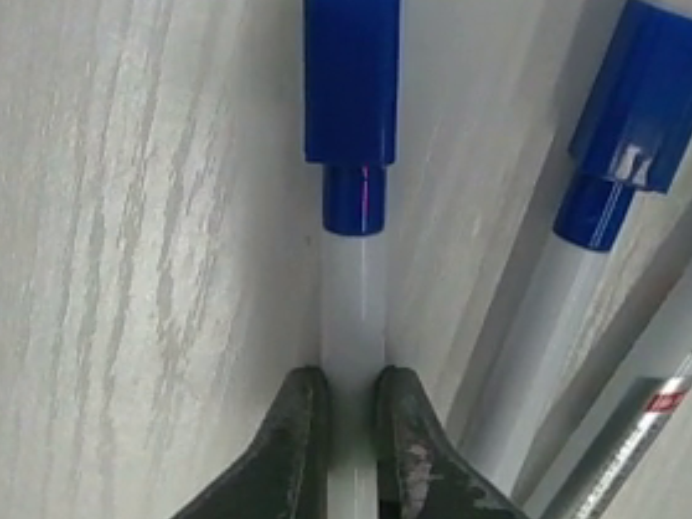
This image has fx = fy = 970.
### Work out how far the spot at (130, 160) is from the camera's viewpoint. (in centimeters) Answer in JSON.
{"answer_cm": 13.8}

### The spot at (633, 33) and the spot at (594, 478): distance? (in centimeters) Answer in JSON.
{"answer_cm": 7.0}

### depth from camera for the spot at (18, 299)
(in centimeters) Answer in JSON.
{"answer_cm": 14.6}

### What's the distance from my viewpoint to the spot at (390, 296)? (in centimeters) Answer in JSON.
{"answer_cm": 14.3}

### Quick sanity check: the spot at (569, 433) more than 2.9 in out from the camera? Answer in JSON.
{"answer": true}

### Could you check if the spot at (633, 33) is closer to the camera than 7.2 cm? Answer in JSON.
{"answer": false}

